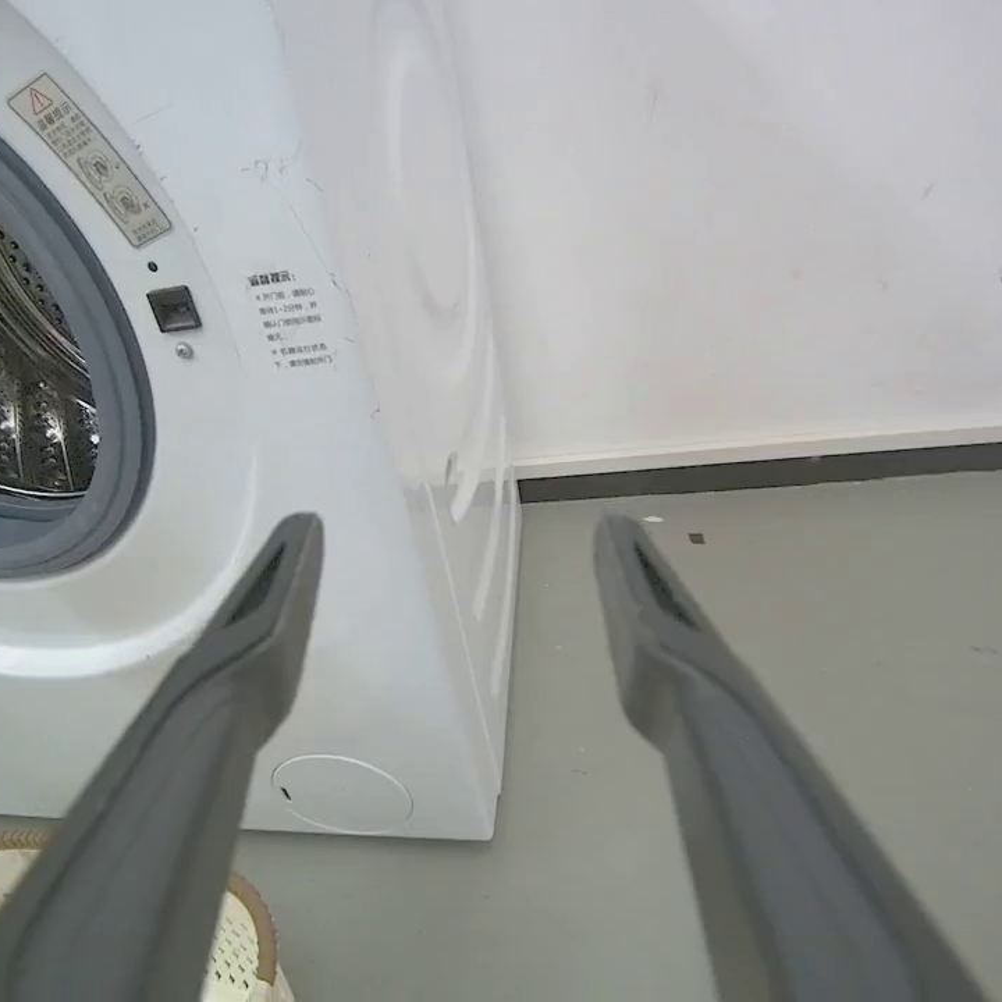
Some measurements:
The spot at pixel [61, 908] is 0.518 m above the floor.
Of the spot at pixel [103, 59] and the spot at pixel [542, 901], the spot at pixel [103, 59] is higher.
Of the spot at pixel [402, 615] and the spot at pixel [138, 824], the spot at pixel [402, 615] is lower.
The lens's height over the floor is 0.570 m.
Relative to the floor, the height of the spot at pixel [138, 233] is 0.520 m.
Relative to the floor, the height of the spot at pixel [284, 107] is 0.558 m.
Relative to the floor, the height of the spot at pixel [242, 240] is 0.512 m.
